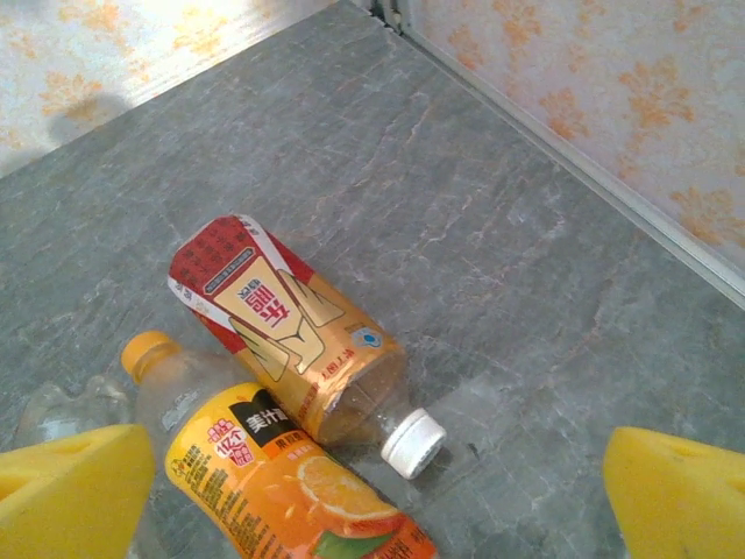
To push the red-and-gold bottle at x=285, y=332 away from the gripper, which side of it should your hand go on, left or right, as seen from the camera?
right
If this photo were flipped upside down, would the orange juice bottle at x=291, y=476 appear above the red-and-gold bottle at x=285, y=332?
yes
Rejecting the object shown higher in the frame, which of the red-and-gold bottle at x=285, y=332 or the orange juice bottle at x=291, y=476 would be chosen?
the orange juice bottle
